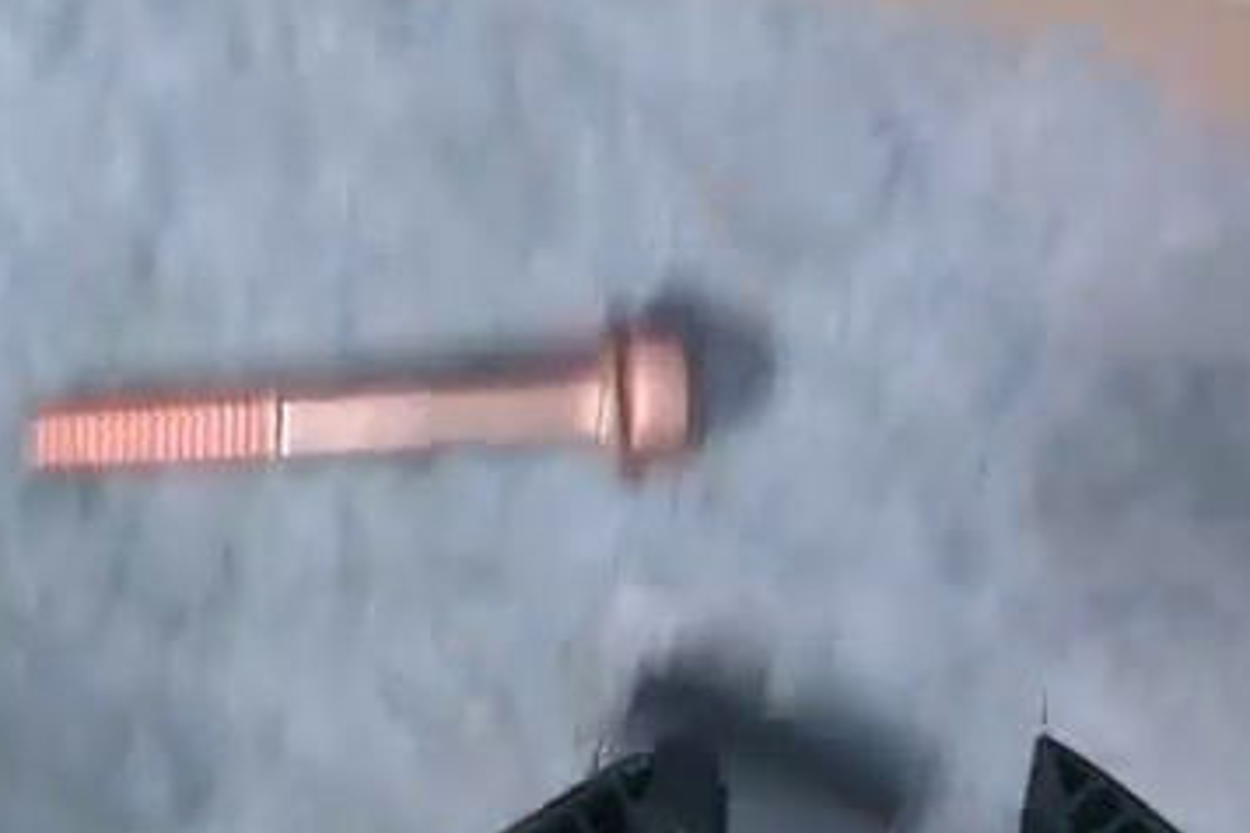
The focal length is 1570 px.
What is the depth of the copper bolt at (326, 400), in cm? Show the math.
Real size ≈ 6.9 cm
Endpoints: (71, 400), (695, 400)
Size in the image = 695 - 71 = 624 px
Distance = focal length · real size / size in the image = 1570 · 6.9 / 624 = 17.4 cm
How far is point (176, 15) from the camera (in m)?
0.175
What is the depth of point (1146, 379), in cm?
18.6
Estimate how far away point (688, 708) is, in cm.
17.8
